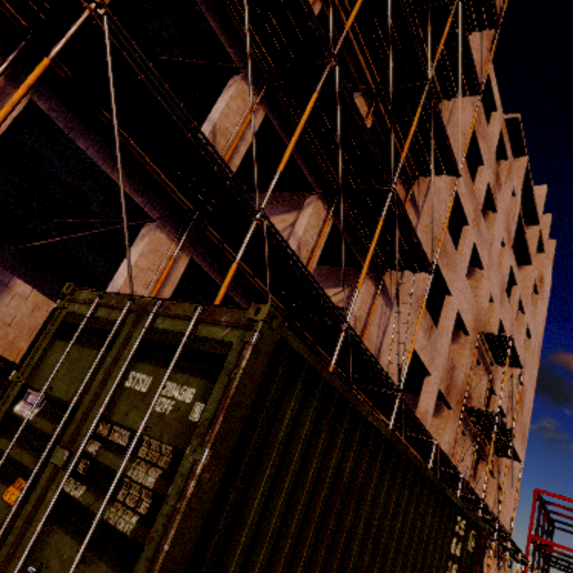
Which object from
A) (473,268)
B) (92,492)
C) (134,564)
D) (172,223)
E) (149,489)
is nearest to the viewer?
(134,564)

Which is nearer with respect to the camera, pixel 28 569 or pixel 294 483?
pixel 28 569

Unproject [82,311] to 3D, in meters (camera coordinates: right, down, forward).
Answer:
(-1.81, 0.21, 4.20)

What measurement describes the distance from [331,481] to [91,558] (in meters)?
1.76

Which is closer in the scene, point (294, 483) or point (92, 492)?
point (92, 492)

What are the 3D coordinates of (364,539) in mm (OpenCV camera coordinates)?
(637, 2122, 4383)

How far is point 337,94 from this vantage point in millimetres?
10062

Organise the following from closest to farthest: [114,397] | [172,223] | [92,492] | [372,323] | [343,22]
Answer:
[92,492] < [114,397] < [172,223] < [343,22] < [372,323]

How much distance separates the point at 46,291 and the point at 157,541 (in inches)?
570

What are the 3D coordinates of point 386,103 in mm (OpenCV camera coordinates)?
(3126, -5838, 15678)

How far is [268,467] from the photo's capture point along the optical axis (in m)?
3.18

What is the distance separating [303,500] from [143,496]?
117 cm

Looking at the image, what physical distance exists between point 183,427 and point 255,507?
67 centimetres

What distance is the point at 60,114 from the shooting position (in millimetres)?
6914

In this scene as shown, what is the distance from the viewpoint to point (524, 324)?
126 ft

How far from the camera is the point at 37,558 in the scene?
296 cm

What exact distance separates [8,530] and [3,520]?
11 cm

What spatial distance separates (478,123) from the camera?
2520cm

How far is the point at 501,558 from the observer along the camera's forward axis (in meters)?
35.3

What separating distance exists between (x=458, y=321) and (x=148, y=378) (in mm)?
24077

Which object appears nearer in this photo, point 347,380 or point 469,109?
point 347,380

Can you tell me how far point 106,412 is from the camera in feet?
10.9

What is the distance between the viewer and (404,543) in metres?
5.00
